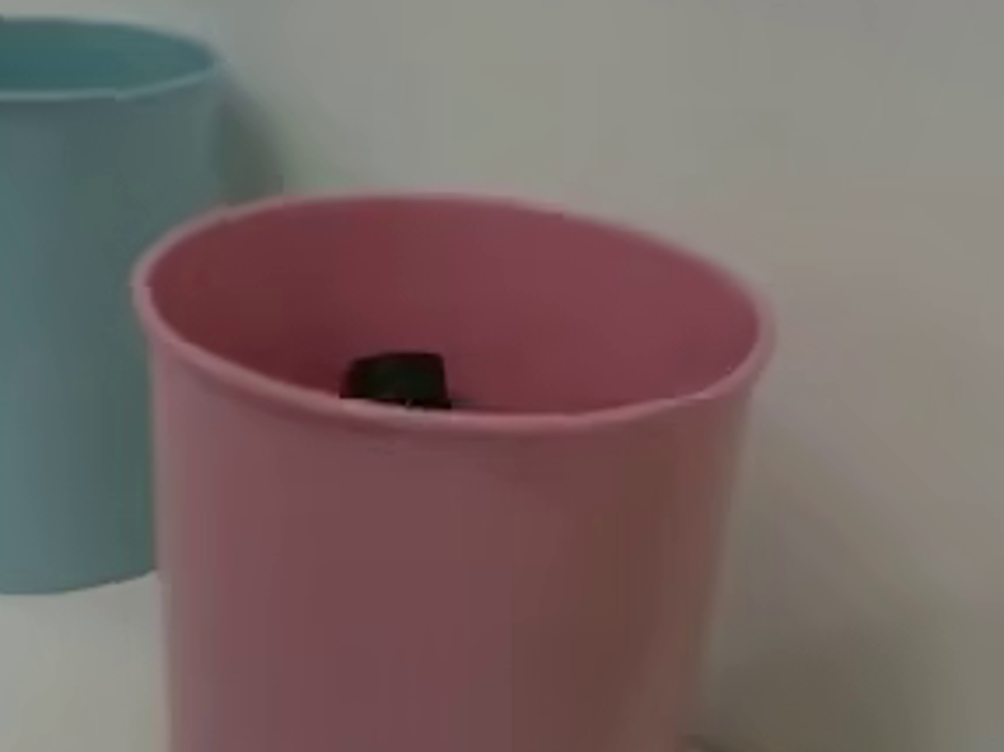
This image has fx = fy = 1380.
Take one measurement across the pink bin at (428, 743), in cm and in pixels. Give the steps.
Physical size ≈ 14.2 cm
Opposite edges: (168, 667), (702, 644)
Apparent size = √((702 - 168)² + (667 - 644)²) = 534 px
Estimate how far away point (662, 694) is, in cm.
35.9
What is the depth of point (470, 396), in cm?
44.4
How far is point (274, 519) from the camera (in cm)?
31.2
